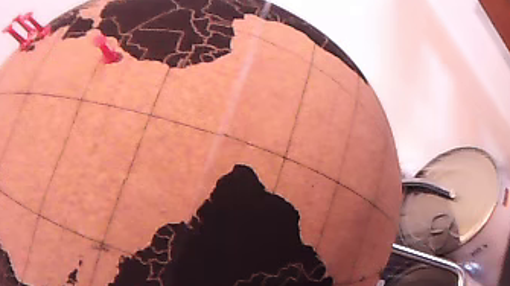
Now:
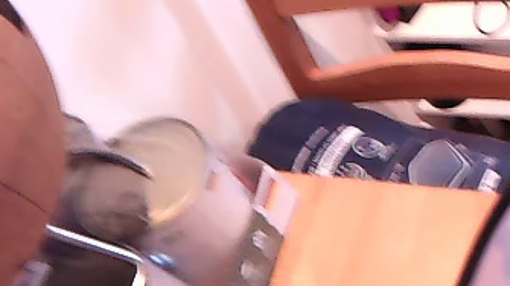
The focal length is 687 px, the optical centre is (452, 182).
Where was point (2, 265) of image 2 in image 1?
[370, 270]
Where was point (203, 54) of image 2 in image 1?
[469, 94]
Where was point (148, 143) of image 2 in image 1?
[448, 171]
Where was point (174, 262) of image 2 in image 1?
[483, 270]
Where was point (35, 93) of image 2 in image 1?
[382, 129]
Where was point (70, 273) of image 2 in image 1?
out of view
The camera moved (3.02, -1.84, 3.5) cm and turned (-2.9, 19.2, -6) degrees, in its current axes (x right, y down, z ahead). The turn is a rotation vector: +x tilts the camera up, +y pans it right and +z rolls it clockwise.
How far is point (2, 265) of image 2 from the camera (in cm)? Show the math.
Same point in image 1: (370, 270)
Lens distortion: small
Without the rotation = (370, 270) rotated by (2.9, -19.2, 6) degrees = (110, 219)
Disparity in x = 110 - 2 = 108 px
Pixels from centre = 110 - 452 = -342 px
Depth = (focal length · move right - pixels from centre · move ahead) / disparity = (687 · 3.02 - (-342) · 3.5) / 108 = (2074.74 - (-1197)) / 108 = 3271.74 / 108 = 30.3 cm
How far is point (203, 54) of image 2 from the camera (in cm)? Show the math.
Same point in image 1: (469, 94)
Lens distortion: small
Without the rotation = (469, 94) rotated by (2.9, -19.2, 6) degrees = (243, 43)
Disparity in x = 243 - 203 = 40 px
Pixels from centre = 243 - 452 = -209 px
Depth = (focal length · move right - pixels from centre · move ahead) / disparity = (687 · 3.02 - (-209) · 3.5) / 40 = (2074.74 - (-731.5)) / 40 = 2806.24 / 40 = 70.2 cm
